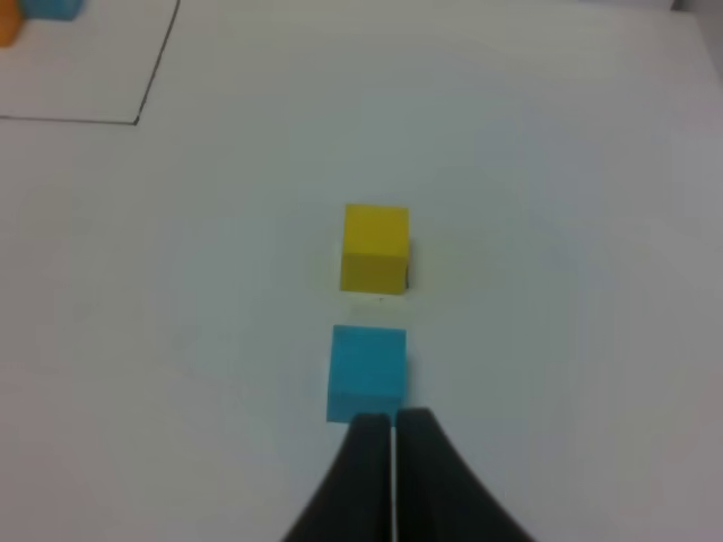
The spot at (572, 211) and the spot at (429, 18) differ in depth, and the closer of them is the spot at (572, 211).
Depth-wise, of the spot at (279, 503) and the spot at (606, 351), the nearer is the spot at (279, 503).
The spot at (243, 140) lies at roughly 513 millimeters from the camera.
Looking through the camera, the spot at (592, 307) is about 441 millimeters away.
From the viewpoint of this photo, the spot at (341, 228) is 466 millimeters away.
